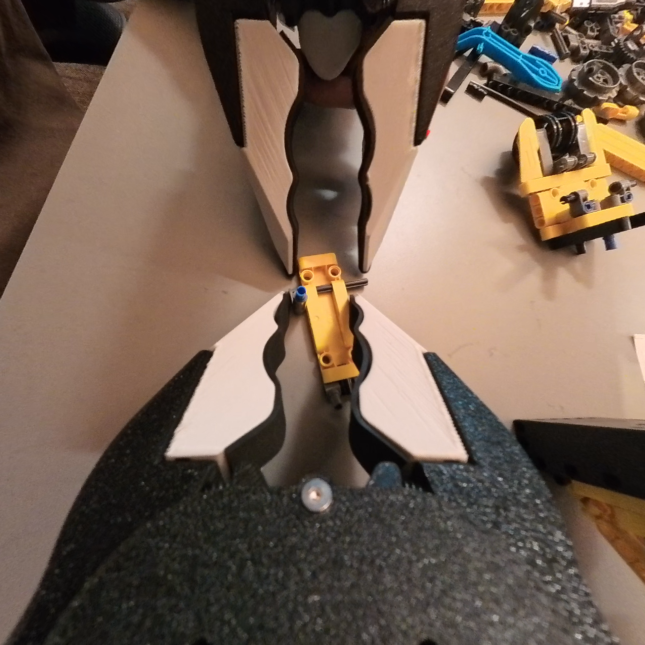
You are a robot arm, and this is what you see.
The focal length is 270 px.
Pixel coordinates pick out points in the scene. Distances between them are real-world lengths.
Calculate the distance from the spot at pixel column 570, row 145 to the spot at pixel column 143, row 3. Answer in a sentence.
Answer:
I get 12.6 inches.
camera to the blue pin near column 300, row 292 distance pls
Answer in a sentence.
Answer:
The camera is 5.8 inches from the blue pin near column 300, row 292.
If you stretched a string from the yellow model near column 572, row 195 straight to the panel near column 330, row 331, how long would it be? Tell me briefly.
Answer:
About 6.7 inches.
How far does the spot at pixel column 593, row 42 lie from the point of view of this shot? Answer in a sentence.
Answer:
I'd say 9.3 inches.
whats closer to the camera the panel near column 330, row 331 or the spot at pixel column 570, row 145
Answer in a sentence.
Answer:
The closer one is the panel near column 330, row 331.
